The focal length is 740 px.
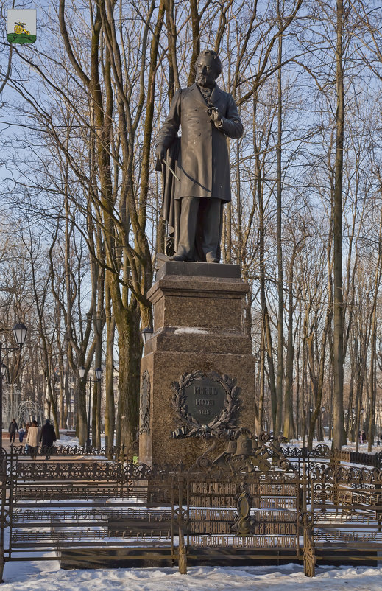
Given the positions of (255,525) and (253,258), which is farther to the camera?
(253,258)

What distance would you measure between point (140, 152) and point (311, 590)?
54.4 feet

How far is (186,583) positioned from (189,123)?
242 inches

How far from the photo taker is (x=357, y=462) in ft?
40.9

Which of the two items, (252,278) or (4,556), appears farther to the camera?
(252,278)

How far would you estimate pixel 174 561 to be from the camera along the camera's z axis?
682cm

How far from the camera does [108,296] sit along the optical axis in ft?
96.8

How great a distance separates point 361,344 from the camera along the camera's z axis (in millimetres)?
43656

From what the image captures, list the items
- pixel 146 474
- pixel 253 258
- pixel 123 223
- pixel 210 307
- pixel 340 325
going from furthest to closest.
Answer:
pixel 253 258 > pixel 340 325 > pixel 123 223 > pixel 210 307 > pixel 146 474

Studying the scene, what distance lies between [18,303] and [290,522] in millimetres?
40036

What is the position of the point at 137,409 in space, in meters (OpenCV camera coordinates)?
(-1.34, 2.83, 18.52)

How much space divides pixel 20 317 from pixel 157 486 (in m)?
42.9

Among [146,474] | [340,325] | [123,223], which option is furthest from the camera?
[340,325]

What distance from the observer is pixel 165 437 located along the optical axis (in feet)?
28.8

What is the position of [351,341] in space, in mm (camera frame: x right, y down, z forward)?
(10921, 3131, 50625)

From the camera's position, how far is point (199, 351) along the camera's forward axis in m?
8.98

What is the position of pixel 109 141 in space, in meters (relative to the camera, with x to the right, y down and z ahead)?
(-2.08, -3.91, 18.94)

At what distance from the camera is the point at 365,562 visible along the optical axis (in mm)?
6918

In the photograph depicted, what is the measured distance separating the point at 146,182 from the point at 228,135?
8.45 m

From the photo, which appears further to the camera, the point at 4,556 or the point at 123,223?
the point at 123,223

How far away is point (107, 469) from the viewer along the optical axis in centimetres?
796

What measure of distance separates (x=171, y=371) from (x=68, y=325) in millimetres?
22734

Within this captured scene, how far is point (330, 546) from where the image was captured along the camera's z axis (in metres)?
6.87
